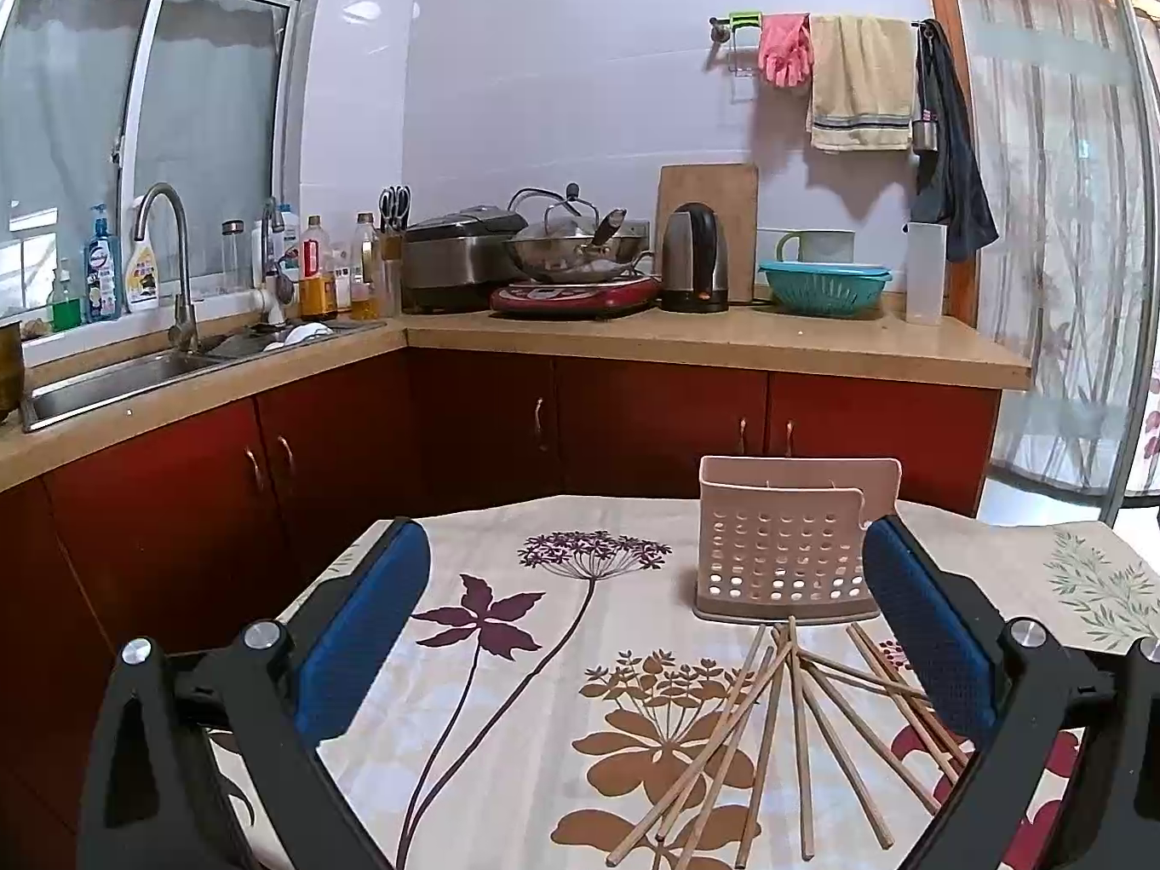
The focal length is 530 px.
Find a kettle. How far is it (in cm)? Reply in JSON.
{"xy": [692, 239], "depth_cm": 105.7}
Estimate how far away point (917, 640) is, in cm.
8.2
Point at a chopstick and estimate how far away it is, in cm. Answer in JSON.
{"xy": [868, 651], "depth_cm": 39.1}
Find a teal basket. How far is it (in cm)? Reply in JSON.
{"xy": [806, 289], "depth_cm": 103.3}
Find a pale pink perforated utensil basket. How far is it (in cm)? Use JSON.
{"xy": [783, 524], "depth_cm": 41.9}
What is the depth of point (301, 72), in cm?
113.8
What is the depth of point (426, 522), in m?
0.625
